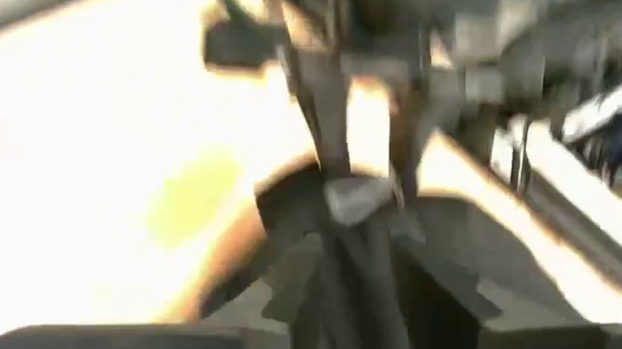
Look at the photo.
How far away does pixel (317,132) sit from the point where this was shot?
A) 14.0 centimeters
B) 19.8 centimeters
B)
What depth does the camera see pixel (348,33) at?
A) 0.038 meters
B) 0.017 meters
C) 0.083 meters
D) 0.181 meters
D)
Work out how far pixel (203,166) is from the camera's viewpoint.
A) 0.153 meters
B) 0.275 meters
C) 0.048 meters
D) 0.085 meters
B)
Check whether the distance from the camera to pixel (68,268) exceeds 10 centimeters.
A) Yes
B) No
A)
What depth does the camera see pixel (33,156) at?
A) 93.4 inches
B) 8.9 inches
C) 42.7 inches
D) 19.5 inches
B)
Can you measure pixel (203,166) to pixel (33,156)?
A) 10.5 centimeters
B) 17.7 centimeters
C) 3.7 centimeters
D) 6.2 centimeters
A)
